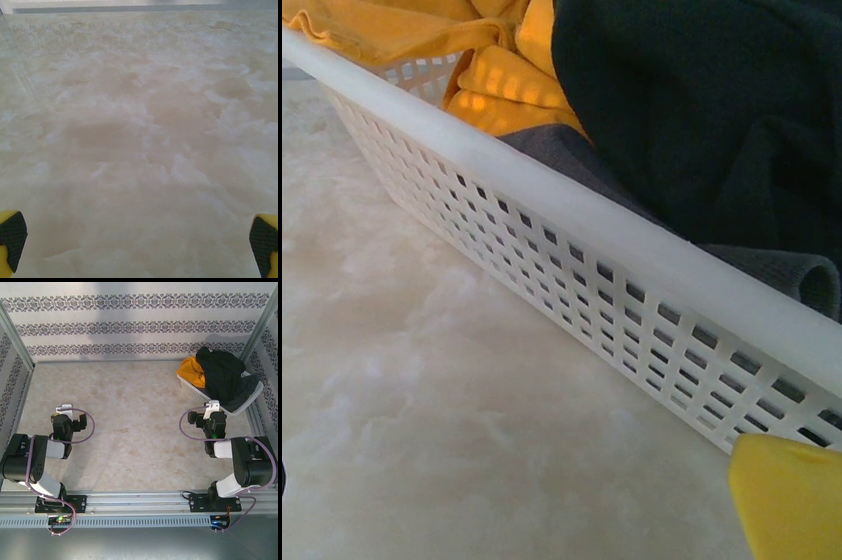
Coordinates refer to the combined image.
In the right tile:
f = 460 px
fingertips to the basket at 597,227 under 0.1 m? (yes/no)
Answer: Yes
